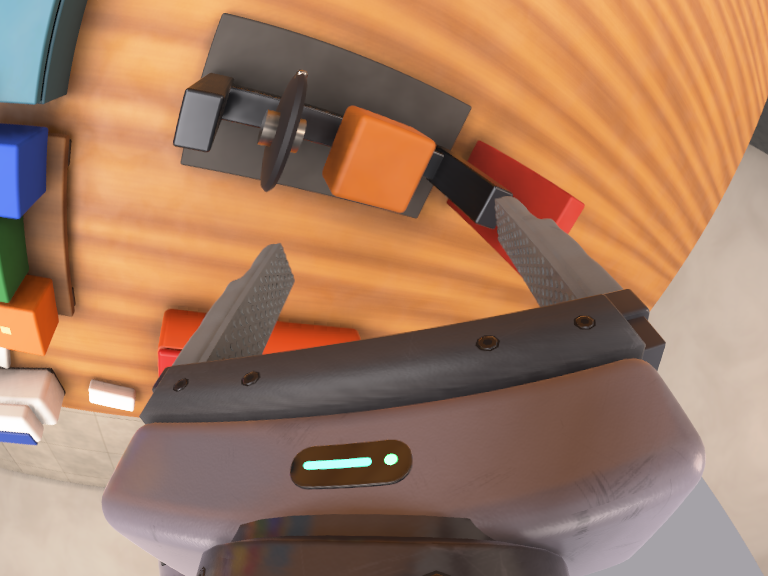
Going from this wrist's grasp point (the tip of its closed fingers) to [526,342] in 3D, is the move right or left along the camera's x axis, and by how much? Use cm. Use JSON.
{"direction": "right", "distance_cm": 2.4}

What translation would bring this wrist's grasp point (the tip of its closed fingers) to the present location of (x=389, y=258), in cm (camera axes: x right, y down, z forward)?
(0.3, -0.7, 19.4)

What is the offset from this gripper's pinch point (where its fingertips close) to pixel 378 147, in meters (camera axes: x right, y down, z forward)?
(-0.006, -0.052, 0.004)

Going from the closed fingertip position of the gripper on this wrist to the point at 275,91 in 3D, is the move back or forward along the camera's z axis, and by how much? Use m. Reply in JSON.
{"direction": "forward", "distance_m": 0.049}

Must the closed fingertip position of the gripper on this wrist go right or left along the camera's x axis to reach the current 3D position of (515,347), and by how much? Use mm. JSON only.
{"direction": "right", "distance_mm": 22}

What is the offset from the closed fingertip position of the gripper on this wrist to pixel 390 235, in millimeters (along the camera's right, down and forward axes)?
(4, -28, 177)

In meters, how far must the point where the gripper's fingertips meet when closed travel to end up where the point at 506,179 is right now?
0.148

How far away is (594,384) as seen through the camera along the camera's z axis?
5.1cm

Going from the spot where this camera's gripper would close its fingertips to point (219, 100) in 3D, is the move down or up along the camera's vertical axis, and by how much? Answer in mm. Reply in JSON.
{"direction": "up", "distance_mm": 63}

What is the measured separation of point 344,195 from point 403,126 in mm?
54

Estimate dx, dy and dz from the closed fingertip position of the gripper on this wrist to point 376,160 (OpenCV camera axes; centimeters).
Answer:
(-0.7, -4.6, 0.9)

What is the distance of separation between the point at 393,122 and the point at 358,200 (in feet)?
0.166

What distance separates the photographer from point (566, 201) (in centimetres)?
22.4

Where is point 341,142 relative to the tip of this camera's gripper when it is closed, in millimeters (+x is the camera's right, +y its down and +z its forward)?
(-27, -59, 12)

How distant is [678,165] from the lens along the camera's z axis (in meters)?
0.451

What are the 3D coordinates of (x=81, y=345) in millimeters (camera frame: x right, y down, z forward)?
(-336, 64, 304)

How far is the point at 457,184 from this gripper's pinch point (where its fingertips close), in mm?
106

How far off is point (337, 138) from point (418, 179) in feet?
0.179

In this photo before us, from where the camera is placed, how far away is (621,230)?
0.494m

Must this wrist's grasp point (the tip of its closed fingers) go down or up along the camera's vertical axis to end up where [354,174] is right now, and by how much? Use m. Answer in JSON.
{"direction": "up", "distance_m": 0.038}
